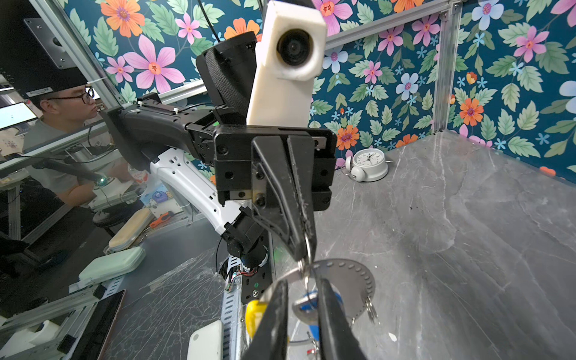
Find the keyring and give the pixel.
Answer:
[359, 281]

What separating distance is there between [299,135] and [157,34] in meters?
0.620

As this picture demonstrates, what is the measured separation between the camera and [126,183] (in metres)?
1.077

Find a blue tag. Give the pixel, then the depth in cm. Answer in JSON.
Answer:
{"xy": [306, 306], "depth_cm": 7.4}

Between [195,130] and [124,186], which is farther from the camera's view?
[124,186]

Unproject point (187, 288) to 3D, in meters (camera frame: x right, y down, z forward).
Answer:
(-0.293, 0.273, 0.513)

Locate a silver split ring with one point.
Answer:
(308, 249)

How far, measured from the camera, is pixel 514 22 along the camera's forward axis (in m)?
0.501

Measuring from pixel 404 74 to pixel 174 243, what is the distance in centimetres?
95.1

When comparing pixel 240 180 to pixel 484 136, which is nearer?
pixel 240 180

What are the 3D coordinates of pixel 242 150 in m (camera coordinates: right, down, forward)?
(-0.044, -0.016, 0.149)

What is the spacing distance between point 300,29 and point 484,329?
1.516ft

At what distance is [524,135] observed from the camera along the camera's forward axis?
55.3cm

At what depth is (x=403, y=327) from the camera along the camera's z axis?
0.344m

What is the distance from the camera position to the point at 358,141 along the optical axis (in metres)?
0.801

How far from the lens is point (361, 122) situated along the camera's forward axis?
0.768 meters

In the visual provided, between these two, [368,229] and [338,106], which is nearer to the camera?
[368,229]

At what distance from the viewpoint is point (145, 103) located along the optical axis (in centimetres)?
34.6

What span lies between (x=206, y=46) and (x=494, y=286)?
82.2 cm

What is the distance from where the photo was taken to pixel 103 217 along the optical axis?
45.58 inches
